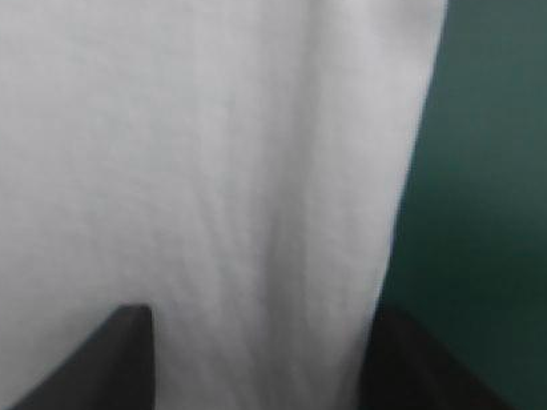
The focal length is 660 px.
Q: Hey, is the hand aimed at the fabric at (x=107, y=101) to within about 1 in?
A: Nope
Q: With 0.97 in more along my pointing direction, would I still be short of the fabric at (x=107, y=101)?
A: Nope
